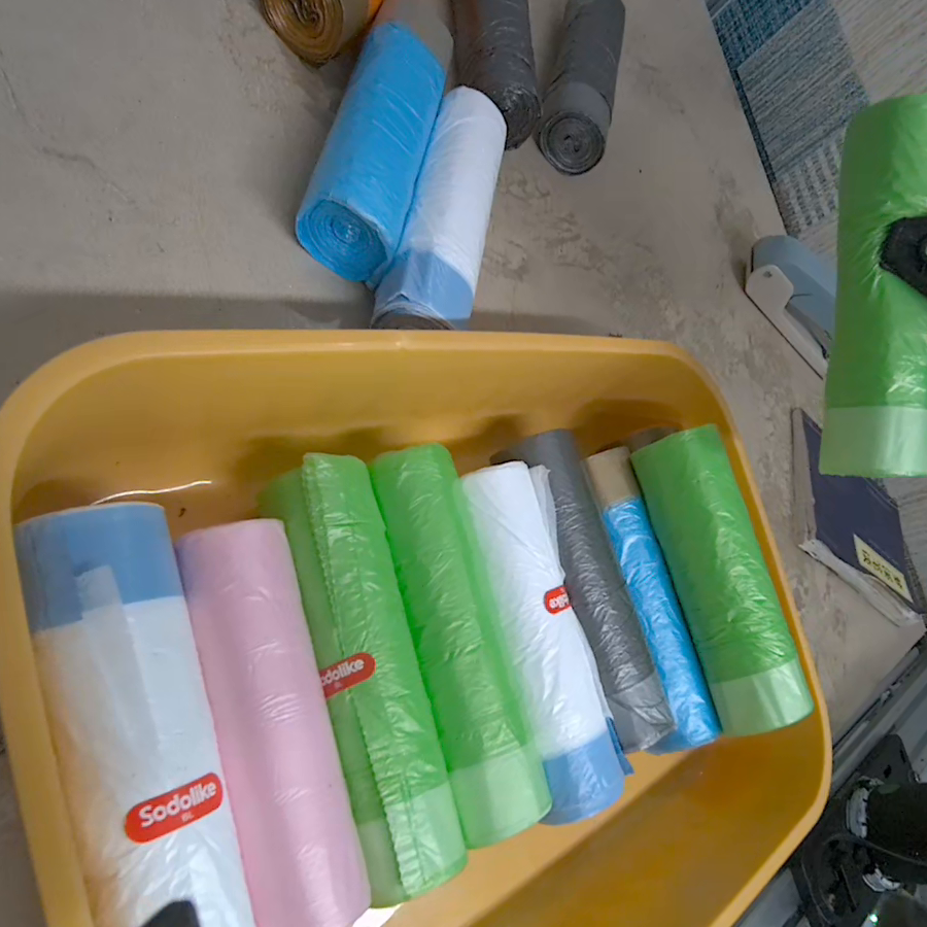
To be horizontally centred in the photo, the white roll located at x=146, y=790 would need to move right.
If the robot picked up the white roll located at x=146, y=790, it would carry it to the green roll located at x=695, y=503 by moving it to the right in the frame.
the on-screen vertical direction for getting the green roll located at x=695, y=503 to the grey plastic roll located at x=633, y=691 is down
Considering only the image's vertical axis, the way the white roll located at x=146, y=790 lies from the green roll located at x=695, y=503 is down.
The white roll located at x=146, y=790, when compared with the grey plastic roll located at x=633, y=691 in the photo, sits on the left.
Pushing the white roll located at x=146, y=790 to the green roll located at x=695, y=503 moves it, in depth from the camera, farther
